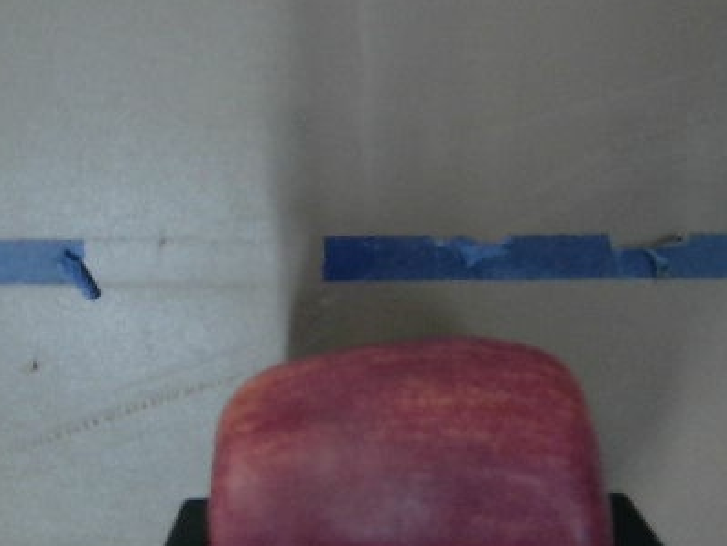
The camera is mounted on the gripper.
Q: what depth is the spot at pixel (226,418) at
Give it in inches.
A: Approximately 5.6 in.
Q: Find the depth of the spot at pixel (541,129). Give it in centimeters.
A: Approximately 16.8 cm.
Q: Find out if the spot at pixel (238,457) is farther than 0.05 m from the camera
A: Yes.
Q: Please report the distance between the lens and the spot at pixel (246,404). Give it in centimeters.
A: Approximately 14.1 cm.
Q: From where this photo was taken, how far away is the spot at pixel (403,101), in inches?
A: Approximately 6.5 in.
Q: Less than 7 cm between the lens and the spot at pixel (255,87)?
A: No.
